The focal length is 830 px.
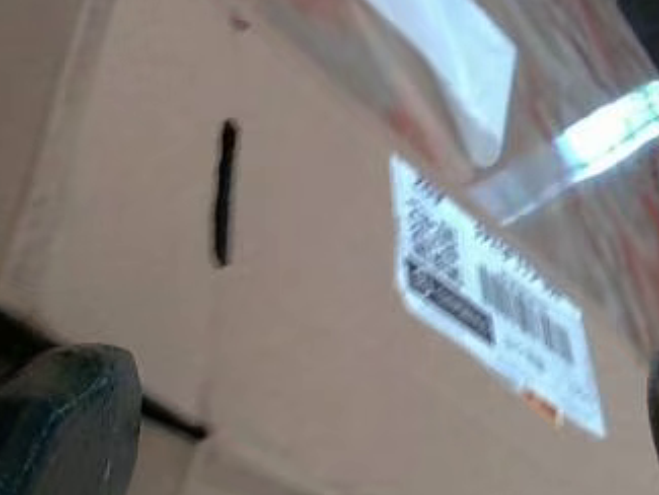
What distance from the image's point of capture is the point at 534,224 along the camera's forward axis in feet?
1.099

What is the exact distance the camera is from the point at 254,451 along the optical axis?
0.140m

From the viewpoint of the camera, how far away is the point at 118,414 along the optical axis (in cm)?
9.2

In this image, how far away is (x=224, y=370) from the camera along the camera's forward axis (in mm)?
136

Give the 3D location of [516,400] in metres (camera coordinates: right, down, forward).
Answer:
(0.049, 0.041, 0.216)

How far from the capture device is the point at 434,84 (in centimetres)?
33.1

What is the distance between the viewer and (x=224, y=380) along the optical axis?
13.6cm

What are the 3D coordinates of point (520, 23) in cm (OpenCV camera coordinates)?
(11.2, -13.2, 49.6)

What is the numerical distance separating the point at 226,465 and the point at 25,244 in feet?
0.161

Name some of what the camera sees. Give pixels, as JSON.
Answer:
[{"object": "cardboard", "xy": [345, 335]}]

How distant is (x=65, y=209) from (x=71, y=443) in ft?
0.177

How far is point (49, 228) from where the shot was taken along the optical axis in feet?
0.381

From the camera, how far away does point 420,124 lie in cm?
29.6

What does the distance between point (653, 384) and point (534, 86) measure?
1.199ft
